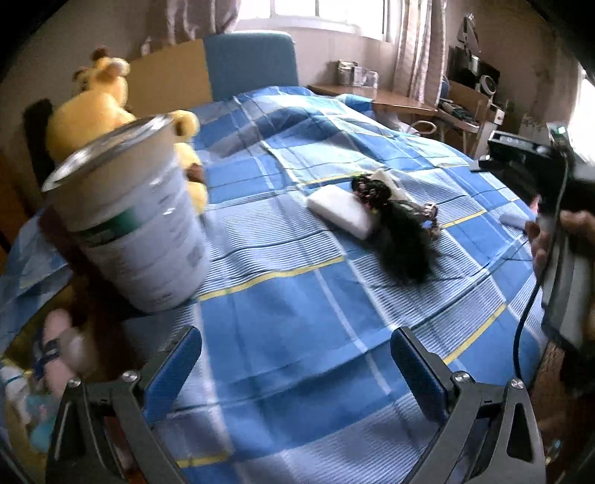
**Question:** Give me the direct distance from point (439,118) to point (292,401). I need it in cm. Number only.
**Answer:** 183.5

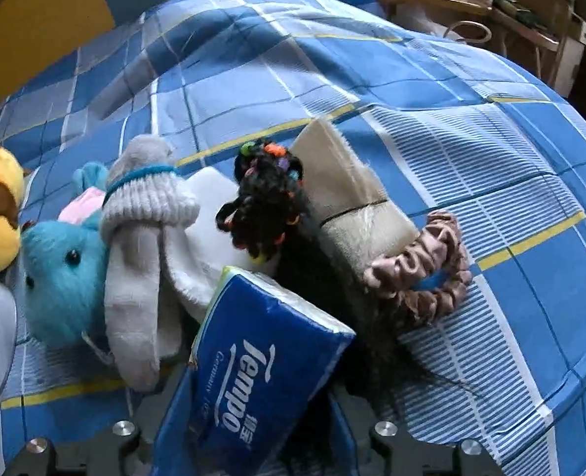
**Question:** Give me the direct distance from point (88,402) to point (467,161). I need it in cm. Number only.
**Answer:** 30.6

